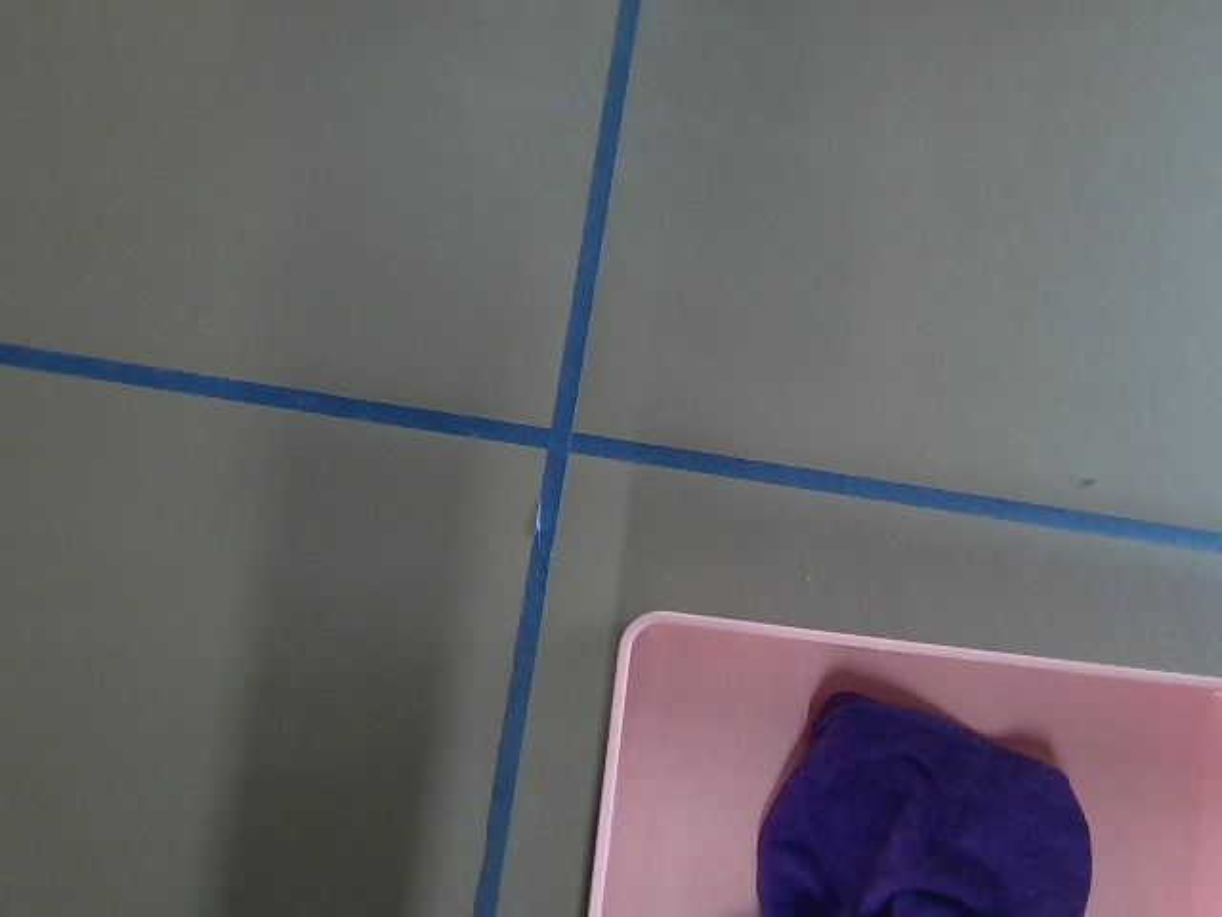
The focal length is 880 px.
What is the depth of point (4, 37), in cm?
42.8
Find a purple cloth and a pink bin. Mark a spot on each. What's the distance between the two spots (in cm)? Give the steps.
Purple cloth: pixel (905, 816), depth ≈ 39.7 cm
Pink bin: pixel (715, 696), depth ≈ 41.2 cm
Difference in the image plane ≈ 9.8 cm
Depth difference = 41.2 - 39.7 = 1.5 cm
Total distance = sqrt(difference in the image plane^2 + depth difference^2) = sqrt(9.8^2 + 1.5^2) = 9.9 cm
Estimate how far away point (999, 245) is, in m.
0.444
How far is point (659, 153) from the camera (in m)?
0.439
